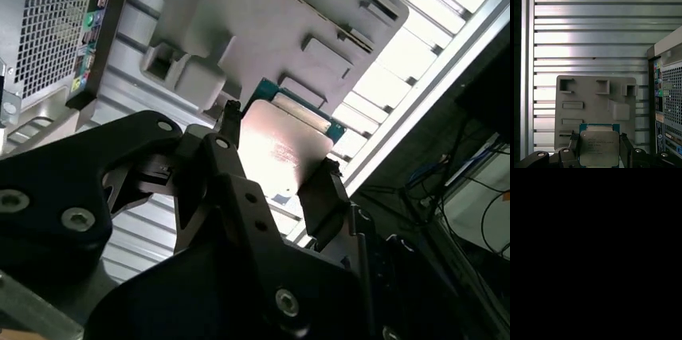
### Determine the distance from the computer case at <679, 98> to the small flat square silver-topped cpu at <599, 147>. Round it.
About 8 in, straight-line.

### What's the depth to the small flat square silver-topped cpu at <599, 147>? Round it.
About 6 in.

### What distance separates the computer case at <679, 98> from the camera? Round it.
It's about 11 in away.

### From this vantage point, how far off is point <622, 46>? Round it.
I'd say 16 in.

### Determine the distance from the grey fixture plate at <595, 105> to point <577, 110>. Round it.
It's about 2 in.

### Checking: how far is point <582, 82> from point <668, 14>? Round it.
Around 12 in.

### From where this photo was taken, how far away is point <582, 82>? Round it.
The depth is 15 in.

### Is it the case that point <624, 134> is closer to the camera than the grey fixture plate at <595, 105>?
Yes

